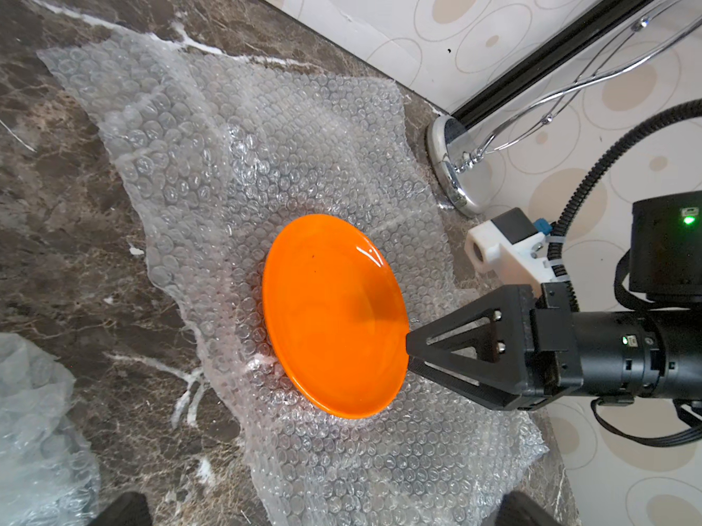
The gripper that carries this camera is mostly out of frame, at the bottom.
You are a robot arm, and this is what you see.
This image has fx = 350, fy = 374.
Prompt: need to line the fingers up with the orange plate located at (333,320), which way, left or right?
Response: right

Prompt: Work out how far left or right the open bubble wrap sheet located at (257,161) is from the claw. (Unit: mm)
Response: It comes to 49 millimeters left.

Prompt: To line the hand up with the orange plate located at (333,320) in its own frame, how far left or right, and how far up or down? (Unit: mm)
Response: In the gripper's own frame, pointing the fingers straight at the orange plate located at (333,320) calls for a shift of 10 millimeters right and 45 millimeters down.

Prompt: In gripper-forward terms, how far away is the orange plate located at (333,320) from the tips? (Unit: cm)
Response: About 18.8 centimeters.

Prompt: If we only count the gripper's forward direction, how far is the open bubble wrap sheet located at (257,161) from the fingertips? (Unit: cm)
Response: The open bubble wrap sheet located at (257,161): 23.6 centimeters.

